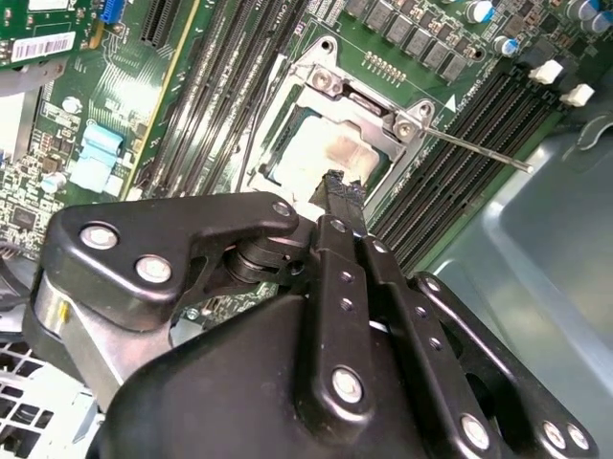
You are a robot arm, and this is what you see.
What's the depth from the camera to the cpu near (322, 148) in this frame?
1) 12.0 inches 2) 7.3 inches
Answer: 2
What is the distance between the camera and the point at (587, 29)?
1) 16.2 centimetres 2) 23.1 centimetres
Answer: 1
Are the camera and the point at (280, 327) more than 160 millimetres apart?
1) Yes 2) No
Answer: 2
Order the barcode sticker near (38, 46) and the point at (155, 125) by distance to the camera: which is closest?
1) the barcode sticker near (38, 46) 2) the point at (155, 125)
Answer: 1
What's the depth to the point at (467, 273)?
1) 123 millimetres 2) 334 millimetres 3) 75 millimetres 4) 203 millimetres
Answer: 4
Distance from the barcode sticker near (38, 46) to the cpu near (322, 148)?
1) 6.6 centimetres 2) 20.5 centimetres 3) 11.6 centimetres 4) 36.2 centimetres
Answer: 3
